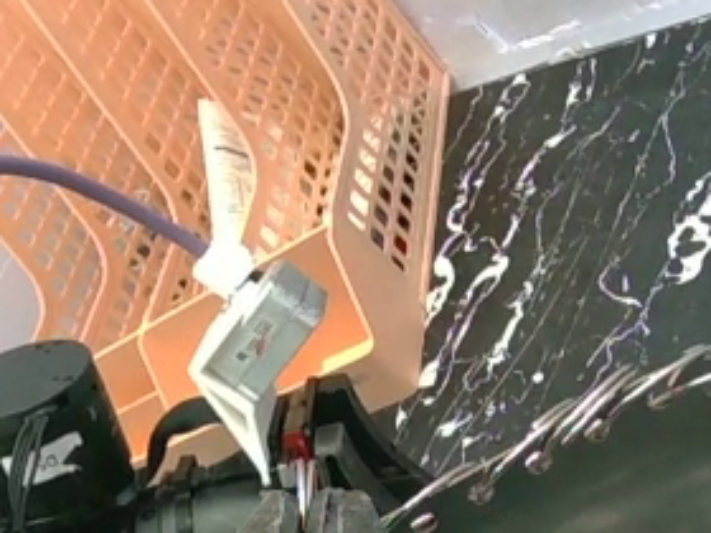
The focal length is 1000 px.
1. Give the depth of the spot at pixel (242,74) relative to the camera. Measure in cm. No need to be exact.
72 cm
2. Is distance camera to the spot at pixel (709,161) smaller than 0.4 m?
no
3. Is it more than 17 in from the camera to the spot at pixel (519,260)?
yes
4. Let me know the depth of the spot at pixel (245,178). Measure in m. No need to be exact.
0.73 m
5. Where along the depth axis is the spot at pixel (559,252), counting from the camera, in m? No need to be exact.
0.56 m
